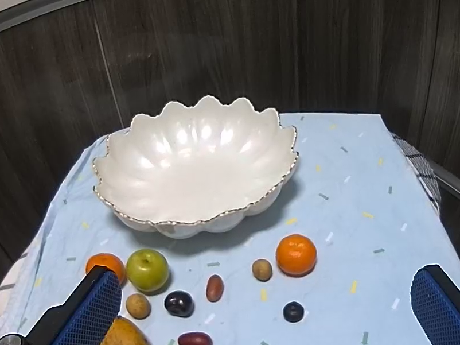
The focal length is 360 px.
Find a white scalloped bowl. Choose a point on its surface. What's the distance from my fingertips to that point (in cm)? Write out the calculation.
Where the fingertips would meet: pixel (268, 262), depth ≈ 12.9 cm
White scalloped bowl: pixel (196, 171), depth ≈ 52.6 cm
Ahead = object depth - fingertip depth = 52.6 - 12.9 = 39.7 cm
Right of the fingertips ≈ -10.5 cm
Down from the fingertips ≈ -2.6 cm
Total distance = sqrt(ahead^2 + right^2 + down^2) = sqrt(39.7^2 + (-10.5)^2 + (-2.6)^2) = 41.1 cm
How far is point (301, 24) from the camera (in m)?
0.771
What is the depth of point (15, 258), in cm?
68.1
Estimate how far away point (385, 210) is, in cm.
43.6
